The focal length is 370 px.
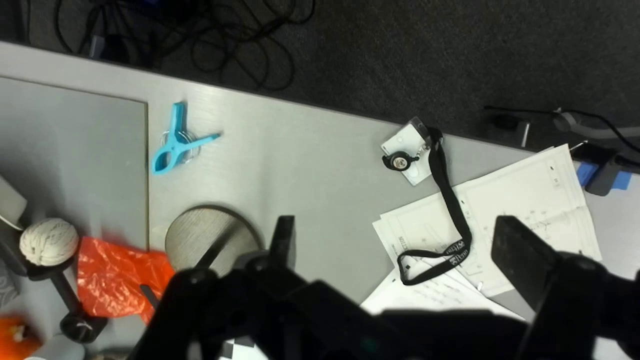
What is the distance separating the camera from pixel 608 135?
1.05 m

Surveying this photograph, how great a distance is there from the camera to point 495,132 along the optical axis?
124.8 cm

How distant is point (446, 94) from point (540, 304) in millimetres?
1235

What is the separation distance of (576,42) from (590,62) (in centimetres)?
7.8

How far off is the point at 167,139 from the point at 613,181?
67.2cm

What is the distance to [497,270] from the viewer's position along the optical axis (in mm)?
594

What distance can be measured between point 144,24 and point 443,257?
1241 millimetres

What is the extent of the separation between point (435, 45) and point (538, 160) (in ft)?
2.51

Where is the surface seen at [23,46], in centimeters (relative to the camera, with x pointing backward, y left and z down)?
(-56.4, 45.6, -20.6)

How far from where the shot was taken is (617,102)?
117.0 cm

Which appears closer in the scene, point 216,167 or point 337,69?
point 216,167

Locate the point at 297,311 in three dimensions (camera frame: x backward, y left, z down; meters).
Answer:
(-0.089, 0.006, 0.032)

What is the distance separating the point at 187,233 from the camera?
2.046ft

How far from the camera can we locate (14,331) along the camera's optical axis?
71.6cm

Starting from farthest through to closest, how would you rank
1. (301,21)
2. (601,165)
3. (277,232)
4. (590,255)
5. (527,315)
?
(301,21), (527,315), (590,255), (601,165), (277,232)

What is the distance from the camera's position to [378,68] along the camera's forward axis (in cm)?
122.5

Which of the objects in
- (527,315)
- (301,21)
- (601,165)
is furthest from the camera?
(301,21)

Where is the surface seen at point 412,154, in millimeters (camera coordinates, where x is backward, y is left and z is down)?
(-544, -136, -39)

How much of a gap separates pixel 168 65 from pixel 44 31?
0.46 metres

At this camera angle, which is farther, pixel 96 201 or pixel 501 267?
pixel 96 201

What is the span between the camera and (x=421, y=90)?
123.2cm

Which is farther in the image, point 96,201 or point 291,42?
point 291,42

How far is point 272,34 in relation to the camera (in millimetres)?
1229
